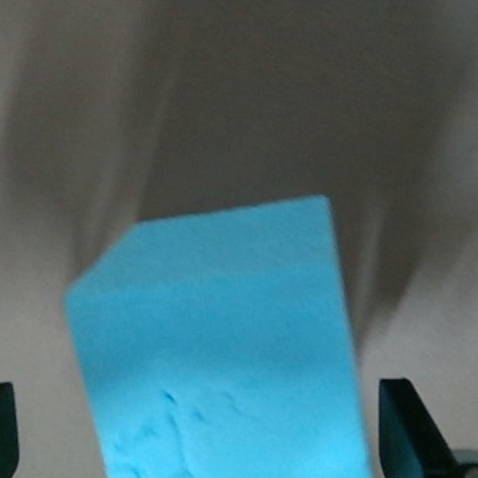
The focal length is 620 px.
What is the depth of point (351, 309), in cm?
18.3
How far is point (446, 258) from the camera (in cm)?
17.6
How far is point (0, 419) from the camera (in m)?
0.142
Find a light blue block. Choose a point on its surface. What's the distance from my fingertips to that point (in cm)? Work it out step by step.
Where the fingertips would meet: pixel (198, 389), depth ≈ 16.4 cm
Light blue block: pixel (209, 322), depth ≈ 12.7 cm
Forward = object depth - fingertip depth = 12.7 - 16.4 = -3.7 cm
Right of the fingertips ≈ 0.5 cm
Down from the fingertips ≈ -2.7 cm
Straight-line distance = sqrt(forward^2 + right^2 + down^2) = sqrt((-3.7)^2 + 0.5^2 + (-2.7)^2) = 4.6 cm
